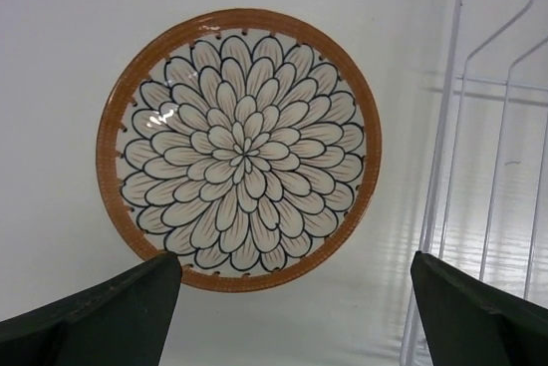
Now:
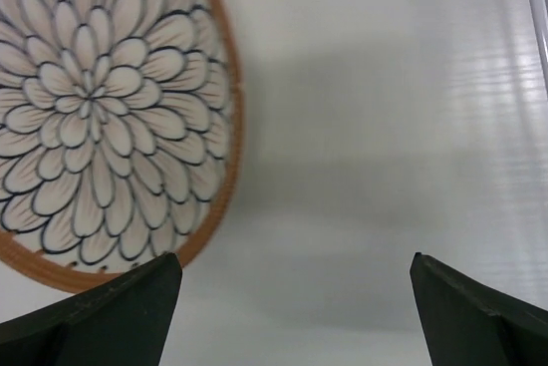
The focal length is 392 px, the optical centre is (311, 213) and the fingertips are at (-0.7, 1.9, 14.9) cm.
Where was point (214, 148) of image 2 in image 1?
[333, 205]
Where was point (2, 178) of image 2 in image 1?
[146, 191]
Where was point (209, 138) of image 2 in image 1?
[329, 198]
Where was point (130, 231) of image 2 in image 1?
[240, 251]
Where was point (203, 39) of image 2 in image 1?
[346, 140]
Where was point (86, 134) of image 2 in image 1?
[229, 176]
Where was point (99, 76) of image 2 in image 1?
[256, 143]
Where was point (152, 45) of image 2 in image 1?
[303, 135]
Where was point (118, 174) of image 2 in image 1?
[243, 209]
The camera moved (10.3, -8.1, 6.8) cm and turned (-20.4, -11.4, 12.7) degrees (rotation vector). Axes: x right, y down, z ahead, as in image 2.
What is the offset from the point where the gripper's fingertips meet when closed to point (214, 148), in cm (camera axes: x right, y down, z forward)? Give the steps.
Same point in image 1: (333, 205)
Lens distortion: small
With the camera's turn undone = (333, 205) rotated by (20.4, 11.4, -12.7) degrees = (399, 41)
Parallax in x = 399 − 214 = 185 px
Pixels from centre = 399 − 311 = 88 px
Depth = (focal length × move right − pixels from centre × move ahead) / parallax = (392 × 10.3 − 88 × 6.8) / 185 = (4037.6 − 598.4) / 185 = 3439.2 / 185 = 18.6 cm
Right of the camera = (x − centre x) × depth / focal length = (214 − 311) × 18.6 / 392 = -4.6 cm
Down from the camera = (y − centre y) × depth / focal length = (148 − 213) × 18.6 / 392 = -3.1 cm
From the fingertips = (right, down, depth) − fingertips = (-4.6, -3.1, 18.6) − (-0.7, 1.9, 14.9) = (-3.9, -5.0, 3.7) cm
Is that point where the fingertips would close? no
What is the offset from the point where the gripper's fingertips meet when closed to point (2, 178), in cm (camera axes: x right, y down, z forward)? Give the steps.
Same point in image 1: (146, 191)
Lens distortion: small
With the camera's turn undone = (146, 191) rotated by (20.4, 11.4, -12.7) degrees = (207, 79)
Parallax in x = 207 − 2 = 205 px
Pixels from centre = 207 − 311 = -104 px
Depth = (focal length × move right − pixels from centre × move ahead) / parallax = (392 × 10.3 − (-104) × 6.8) / 205 = (4037.6 − (-707.2)) / 205 = 4744.8 / 205 = 23.1 cm
Right of the camera ≈ -18.5 cm
Down from the camera ≈ -2.1 cm
From the fingertips = (right, down, depth) − fingertips = (-18.5, -2.1, 23.1) − (-0.7, 1.9, 14.9) = (-17.8, -4.0, 8.2) cm
Is that point where the fingertips would close? no
